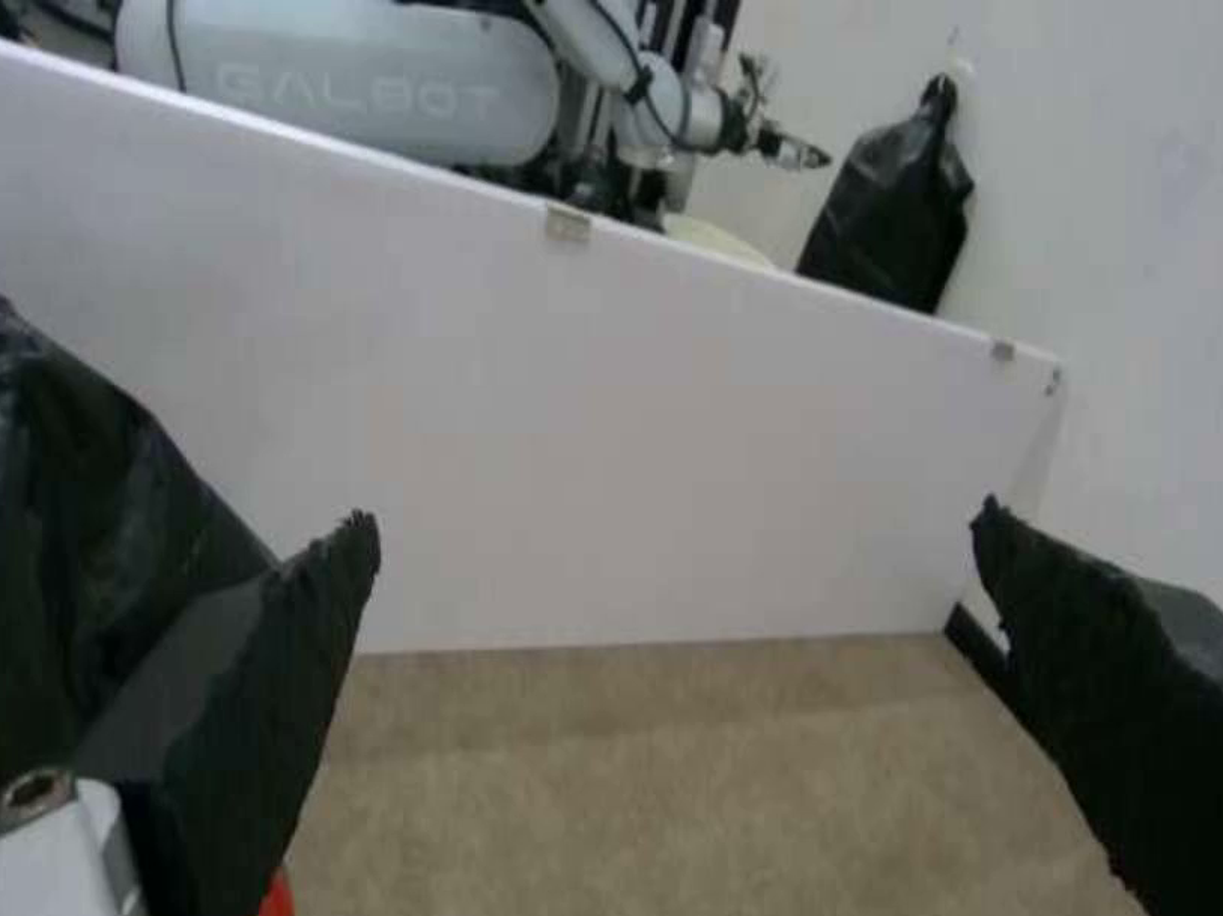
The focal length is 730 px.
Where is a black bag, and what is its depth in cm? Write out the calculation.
Location: (888, 235)
Opposite edges: (845, 164), (962, 211)
Size in pixels = sqrt((962 - 845)^2 + (211 - 164)^2) = 126 px
Actual size: about 24.1 cm
Distance = focal length * actual size / size in pixels = 730 * 24.1 / 126 = 139.6 cm
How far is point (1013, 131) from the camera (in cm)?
120.8
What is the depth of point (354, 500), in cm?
69.3
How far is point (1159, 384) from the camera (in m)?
1.015
